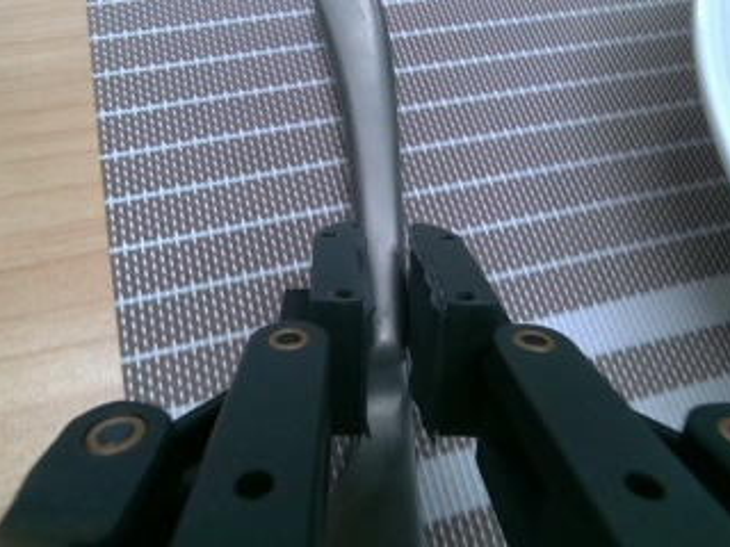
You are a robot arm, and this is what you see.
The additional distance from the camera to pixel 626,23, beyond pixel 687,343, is 4 cm.
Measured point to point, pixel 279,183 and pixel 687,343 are 10 cm apart.
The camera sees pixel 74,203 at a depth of 11 cm.
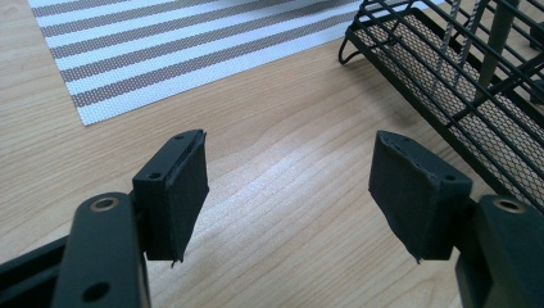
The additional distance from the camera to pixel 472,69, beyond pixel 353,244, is 10 cm.
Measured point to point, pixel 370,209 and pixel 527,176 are 13 cm apart.
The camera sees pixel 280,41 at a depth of 23 cm.
